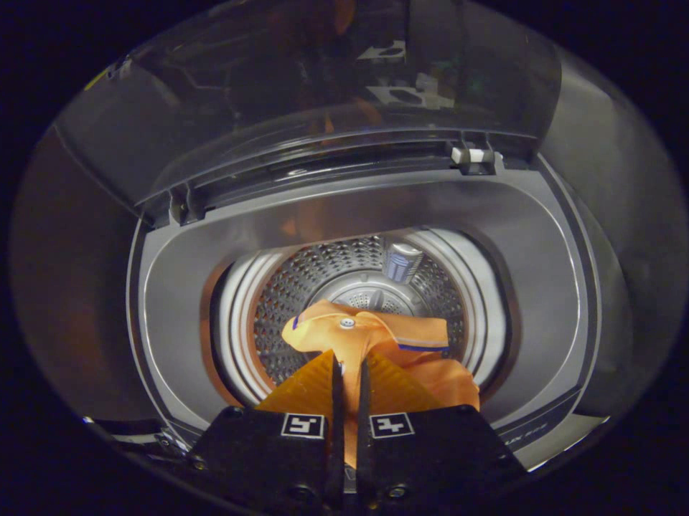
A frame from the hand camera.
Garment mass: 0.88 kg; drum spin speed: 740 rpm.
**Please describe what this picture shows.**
A two-fingered gripper holds a piece of clothing over the open drum of a top-loading washing machine.

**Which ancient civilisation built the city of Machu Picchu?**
Machu Picchu was built by the Inca civilisation.

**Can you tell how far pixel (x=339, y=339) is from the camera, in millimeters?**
143 mm

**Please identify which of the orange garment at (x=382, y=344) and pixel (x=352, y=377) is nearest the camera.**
pixel (x=352, y=377)

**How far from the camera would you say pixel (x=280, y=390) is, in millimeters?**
91 mm

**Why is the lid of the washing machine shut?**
It is not shut; the lid is open.

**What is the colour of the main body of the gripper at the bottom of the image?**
Black.

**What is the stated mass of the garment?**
0.88 kg.

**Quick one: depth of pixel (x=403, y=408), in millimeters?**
73 mm

